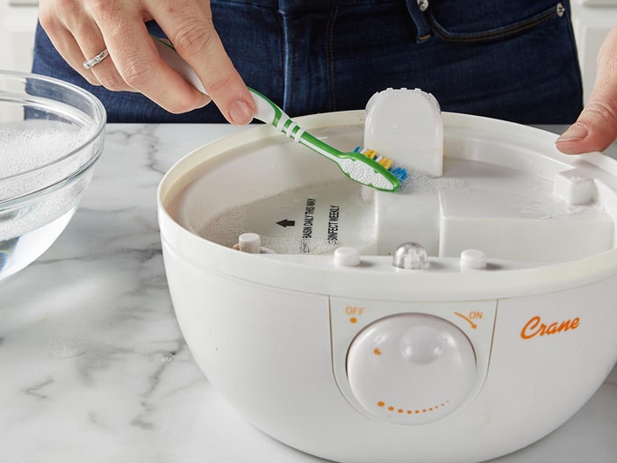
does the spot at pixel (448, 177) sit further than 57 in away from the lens no
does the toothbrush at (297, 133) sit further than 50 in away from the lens no
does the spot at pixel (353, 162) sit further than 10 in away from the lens yes
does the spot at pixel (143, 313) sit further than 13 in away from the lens yes
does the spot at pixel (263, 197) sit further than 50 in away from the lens no
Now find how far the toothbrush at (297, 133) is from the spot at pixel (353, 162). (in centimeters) 3.6 cm
